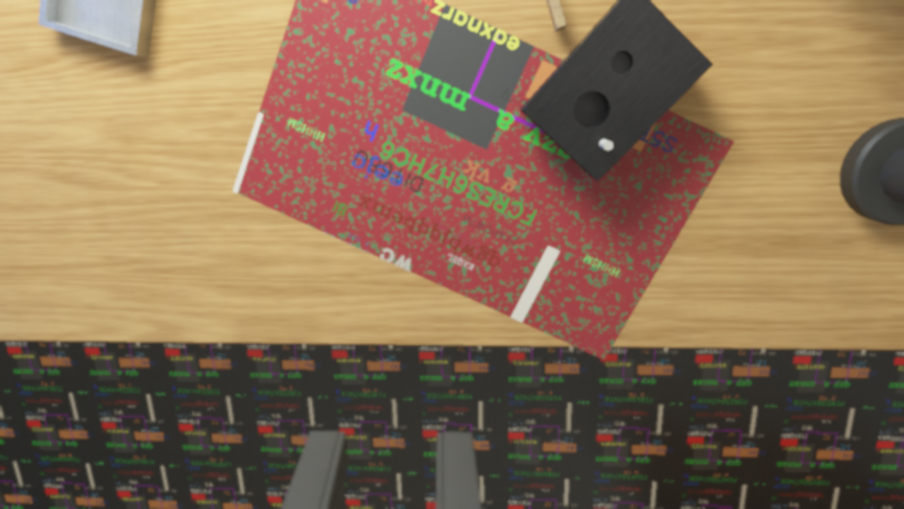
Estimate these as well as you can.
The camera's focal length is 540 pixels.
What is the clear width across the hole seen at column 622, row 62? about 0.7 inches
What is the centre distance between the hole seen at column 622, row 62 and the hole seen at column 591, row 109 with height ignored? about 1.6 inches
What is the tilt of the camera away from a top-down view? about 16°
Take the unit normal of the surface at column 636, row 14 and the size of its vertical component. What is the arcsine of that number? about 90°
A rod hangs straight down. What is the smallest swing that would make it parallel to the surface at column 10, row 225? about 90°
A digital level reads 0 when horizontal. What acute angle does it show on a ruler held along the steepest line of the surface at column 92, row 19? about 0°
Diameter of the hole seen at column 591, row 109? about 1.1 inches
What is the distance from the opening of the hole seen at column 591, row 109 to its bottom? about 0.9 inches
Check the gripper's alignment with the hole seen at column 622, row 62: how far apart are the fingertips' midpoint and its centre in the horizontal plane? about 6.3 inches
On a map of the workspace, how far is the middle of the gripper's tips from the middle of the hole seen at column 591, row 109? about 4.8 inches
